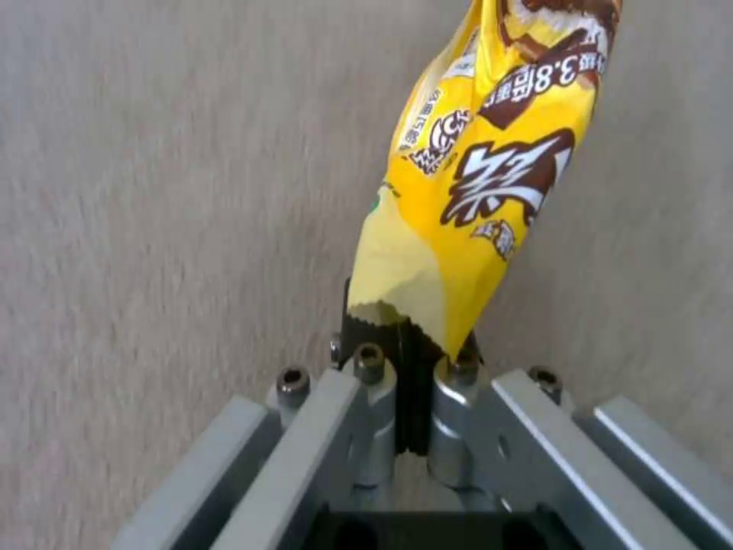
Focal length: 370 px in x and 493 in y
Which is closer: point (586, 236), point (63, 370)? point (63, 370)
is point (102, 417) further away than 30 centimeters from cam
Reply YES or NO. NO.
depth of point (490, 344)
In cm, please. 16.2
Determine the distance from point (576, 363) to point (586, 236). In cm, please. 4.9
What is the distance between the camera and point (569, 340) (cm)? 16.2
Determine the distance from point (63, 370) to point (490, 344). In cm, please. 17.4
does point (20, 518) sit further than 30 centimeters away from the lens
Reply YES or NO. NO.
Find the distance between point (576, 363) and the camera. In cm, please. 15.9
